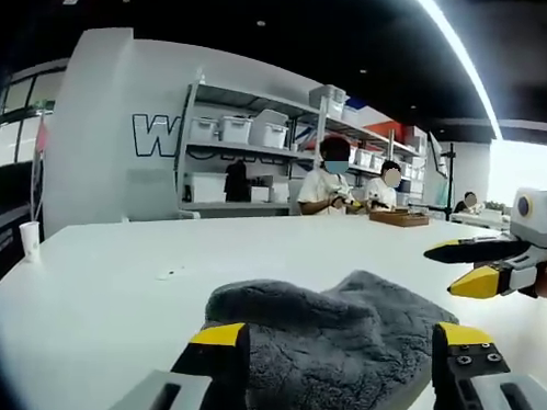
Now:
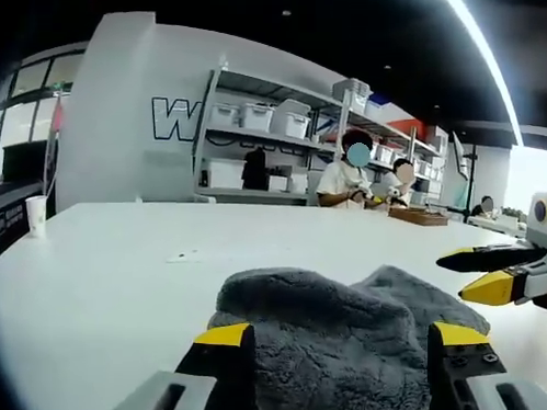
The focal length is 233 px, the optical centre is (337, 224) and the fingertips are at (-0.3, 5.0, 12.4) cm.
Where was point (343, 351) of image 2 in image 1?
[312, 348]
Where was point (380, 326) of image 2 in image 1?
[347, 325]
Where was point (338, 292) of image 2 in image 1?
[307, 298]
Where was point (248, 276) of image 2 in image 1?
[230, 288]
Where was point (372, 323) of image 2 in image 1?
[338, 324]
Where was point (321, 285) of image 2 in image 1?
[292, 293]
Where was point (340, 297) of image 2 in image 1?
[309, 302]
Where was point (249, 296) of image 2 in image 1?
[231, 306]
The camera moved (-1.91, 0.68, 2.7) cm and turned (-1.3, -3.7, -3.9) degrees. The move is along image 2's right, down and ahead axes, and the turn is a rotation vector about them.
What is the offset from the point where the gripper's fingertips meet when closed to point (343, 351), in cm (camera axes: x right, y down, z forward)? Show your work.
Match in image 1: (312, 348)
Lens distortion: too large to triangulate
Depth by eye ~ 13.6 cm
Right of the camera ~ 0.4 cm
Down from the camera ~ 8.3 cm
Offset = (right, down, depth) - fingertips = (0.4, 8.3, 13.6) - (-0.3, 5.0, 12.4) = (0.7, 3.3, 1.2) cm
Is that point where the fingertips would close? no
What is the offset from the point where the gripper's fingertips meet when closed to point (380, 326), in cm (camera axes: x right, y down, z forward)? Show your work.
Match in image 1: (347, 325)
Lens distortion: too large to triangulate
Depth by eye ~ 16.9 cm
Right of the camera ~ 3.4 cm
Down from the camera ~ 8.0 cm
Offset = (right, down, depth) - fingertips = (3.4, 8.0, 16.9) - (-0.3, 5.0, 12.4) = (3.7, 3.0, 4.5) cm
Is that point where the fingertips would close? no
